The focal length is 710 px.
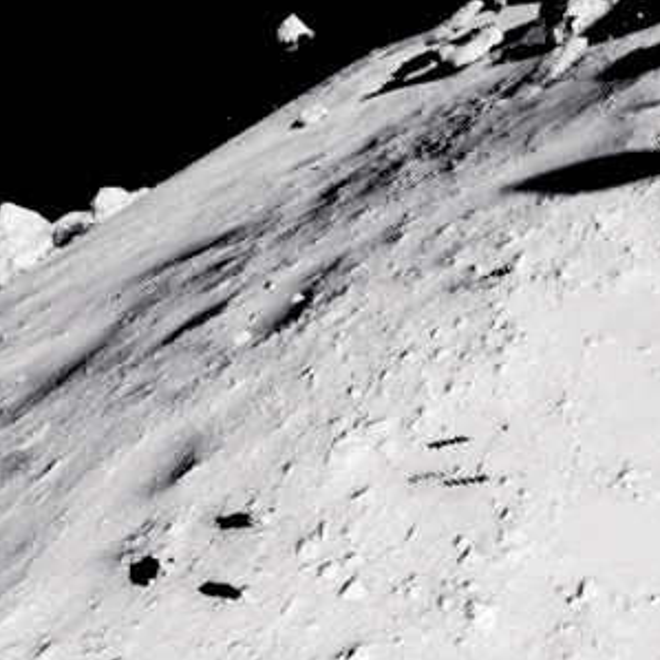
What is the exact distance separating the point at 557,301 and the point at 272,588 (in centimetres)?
162

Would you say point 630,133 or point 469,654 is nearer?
point 469,654

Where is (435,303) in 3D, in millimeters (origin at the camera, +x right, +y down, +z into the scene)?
(517, -126, 3327)

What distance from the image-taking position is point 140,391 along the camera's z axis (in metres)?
4.23

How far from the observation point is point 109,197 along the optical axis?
11738 mm

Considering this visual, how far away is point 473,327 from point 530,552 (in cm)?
121

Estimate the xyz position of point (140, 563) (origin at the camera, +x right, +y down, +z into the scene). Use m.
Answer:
(-0.65, 0.82, 2.62)

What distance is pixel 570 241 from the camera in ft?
10.7

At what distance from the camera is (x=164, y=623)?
231cm

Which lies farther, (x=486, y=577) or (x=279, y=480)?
(x=279, y=480)

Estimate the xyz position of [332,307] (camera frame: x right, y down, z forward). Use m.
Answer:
(0.03, -0.12, 3.95)

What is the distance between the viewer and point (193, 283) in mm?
6067

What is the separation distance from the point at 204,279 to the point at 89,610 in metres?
3.79

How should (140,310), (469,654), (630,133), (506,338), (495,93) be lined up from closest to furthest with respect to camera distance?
1. (469,654)
2. (506,338)
3. (630,133)
4. (140,310)
5. (495,93)

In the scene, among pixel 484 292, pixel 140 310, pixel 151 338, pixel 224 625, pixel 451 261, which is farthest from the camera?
pixel 140 310

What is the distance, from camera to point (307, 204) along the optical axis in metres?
6.77

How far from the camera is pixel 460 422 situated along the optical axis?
8.39 feet

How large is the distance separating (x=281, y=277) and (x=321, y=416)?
2227 millimetres

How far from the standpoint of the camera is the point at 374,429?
107 inches

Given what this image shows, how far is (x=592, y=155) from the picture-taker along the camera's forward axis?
4.22 meters

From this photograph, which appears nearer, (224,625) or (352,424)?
(224,625)

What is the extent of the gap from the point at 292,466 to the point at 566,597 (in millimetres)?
1211

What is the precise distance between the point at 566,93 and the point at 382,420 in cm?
449
